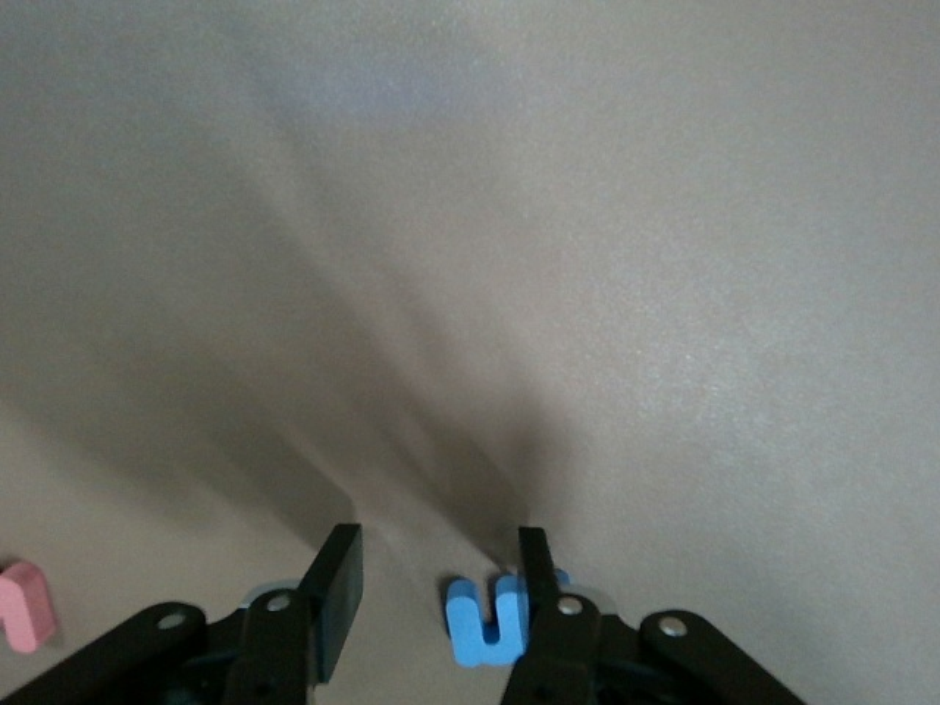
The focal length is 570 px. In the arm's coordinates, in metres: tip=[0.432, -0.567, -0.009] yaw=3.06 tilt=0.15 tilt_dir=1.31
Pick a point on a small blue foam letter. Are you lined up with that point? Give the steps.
Small blue foam letter: at (466, 635)
Going straight down, the gripper lands at: (438, 573)
Gap right in the image ≈ 0.008 m
Gap up in the image ≈ -0.014 m
Image right, in the arm's axes = (cos(yaw), sin(yaw)) = (cos(3.06), sin(3.06)) = (-0.997, 0.082)
Image up, in the arm's axes = (-sin(yaw), cos(yaw)) = (-0.082, -0.997)
Move = gap right × image right + gap up × image up = 0.008 × (-0.997, 0.082) + (-0.014) × (-0.082, -0.997) = (-0.007, 0.015) m
Target = tip + move = (0.432, -0.567) + (-0.007, 0.015) = (0.425, -0.552) m
Distance to move = √((-0.007)² + 0.015²) = 0.017 m
Lined up (within 0.02 m)? 0.017 < 0.02, so yes
